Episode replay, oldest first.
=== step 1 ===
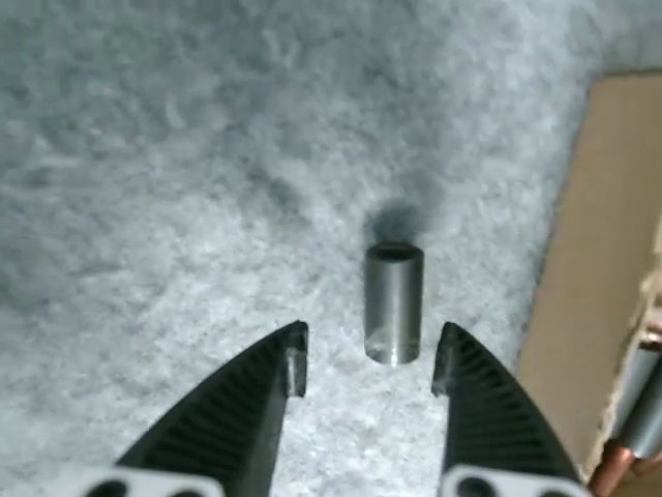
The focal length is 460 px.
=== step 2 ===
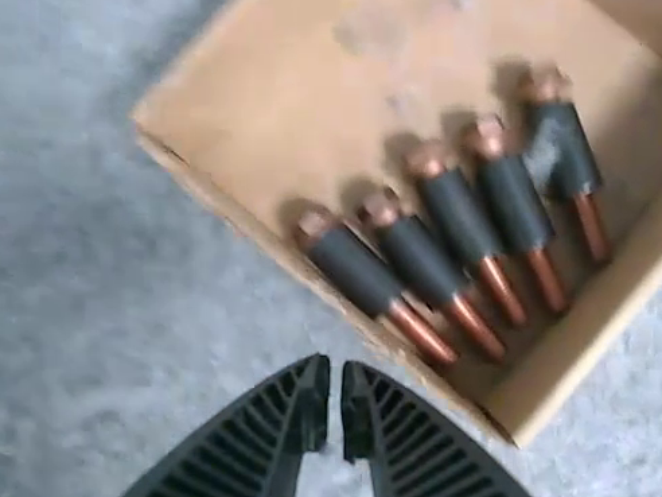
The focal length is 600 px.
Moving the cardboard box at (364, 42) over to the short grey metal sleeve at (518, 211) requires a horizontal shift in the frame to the right.
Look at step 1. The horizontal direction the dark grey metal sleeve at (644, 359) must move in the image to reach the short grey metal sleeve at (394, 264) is left.
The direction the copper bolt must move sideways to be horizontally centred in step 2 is left.
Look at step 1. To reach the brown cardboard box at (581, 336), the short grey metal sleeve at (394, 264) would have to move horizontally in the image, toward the right.
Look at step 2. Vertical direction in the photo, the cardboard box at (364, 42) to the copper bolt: down.
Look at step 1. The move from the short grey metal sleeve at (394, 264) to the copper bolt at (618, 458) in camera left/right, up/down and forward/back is 8.7 cm right, 7.3 cm down and 3.8 cm forward.
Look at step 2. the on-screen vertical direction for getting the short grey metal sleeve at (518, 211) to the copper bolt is down
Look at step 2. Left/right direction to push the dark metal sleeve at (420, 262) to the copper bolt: right.
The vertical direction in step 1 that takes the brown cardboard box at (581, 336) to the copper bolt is down.
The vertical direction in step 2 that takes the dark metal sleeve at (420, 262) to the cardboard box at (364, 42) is up.
